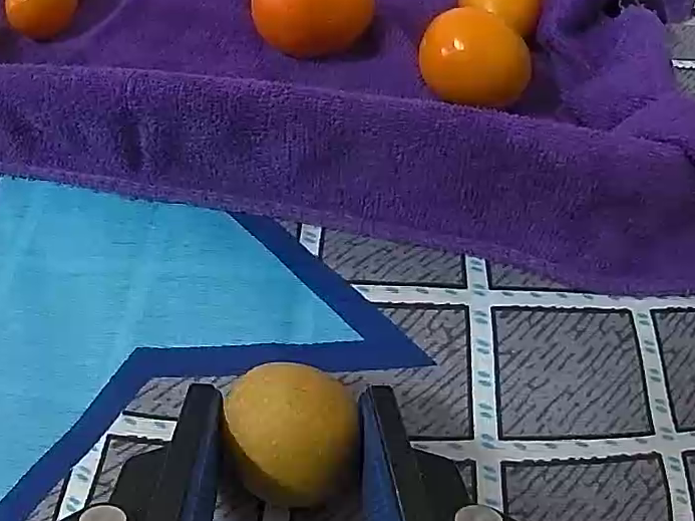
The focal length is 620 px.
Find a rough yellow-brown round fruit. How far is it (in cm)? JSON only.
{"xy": [291, 422], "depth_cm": 10.4}
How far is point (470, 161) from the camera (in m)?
0.14
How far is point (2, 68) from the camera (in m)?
0.16
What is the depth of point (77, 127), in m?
0.16
